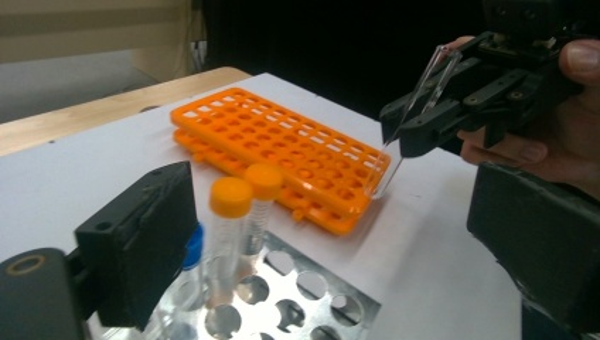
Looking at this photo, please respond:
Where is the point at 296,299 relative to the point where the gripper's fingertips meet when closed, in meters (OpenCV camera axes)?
(-0.012, 0.070, 0.059)

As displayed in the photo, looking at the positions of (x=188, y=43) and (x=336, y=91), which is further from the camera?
(x=188, y=43)

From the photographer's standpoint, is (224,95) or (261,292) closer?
(261,292)

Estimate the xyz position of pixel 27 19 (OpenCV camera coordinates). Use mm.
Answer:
(-1035, -575, 1163)

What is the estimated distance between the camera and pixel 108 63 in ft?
6.811

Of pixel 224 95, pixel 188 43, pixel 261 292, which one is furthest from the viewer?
pixel 188 43

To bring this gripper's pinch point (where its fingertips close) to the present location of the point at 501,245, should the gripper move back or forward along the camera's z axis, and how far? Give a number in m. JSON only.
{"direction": "back", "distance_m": 0.029}

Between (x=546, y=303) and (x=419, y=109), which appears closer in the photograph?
(x=546, y=303)

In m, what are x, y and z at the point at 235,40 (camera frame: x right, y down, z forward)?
(-0.296, -0.601, 1.417)

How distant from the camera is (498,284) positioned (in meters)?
0.298

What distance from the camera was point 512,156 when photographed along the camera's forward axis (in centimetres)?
23.3

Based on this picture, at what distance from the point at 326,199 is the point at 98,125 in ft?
1.122

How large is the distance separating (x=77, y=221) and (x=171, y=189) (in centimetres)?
25.2

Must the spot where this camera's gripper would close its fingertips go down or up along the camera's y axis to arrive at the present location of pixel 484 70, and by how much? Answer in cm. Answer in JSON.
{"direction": "up", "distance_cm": 7.1}

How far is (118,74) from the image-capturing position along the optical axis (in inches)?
77.28

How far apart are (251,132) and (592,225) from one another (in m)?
0.324

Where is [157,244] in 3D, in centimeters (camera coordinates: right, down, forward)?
(-3.5, 1.8, 7.6)

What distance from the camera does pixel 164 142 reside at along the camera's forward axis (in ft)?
1.266

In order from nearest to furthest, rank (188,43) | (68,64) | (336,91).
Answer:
(336,91) < (188,43) < (68,64)

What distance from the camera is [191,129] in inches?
13.40

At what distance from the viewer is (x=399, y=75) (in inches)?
41.30

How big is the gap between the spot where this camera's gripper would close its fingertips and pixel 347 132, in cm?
39.3

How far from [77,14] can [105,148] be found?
1319mm

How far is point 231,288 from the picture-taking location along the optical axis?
16.9cm

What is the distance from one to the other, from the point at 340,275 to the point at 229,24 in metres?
1.375

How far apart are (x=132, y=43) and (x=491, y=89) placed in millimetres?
1744

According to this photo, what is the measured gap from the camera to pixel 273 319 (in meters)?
0.160
